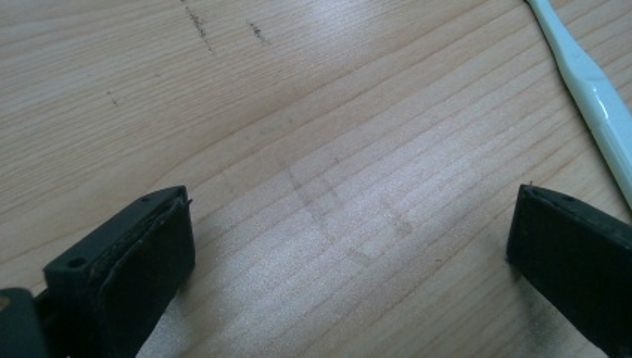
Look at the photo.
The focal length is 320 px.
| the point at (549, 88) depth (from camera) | 124 mm |
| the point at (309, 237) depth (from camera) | 99 mm |
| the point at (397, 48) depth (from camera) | 134 mm |
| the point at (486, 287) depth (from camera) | 92 mm |
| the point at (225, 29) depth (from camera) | 141 mm |
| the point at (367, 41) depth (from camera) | 136 mm |
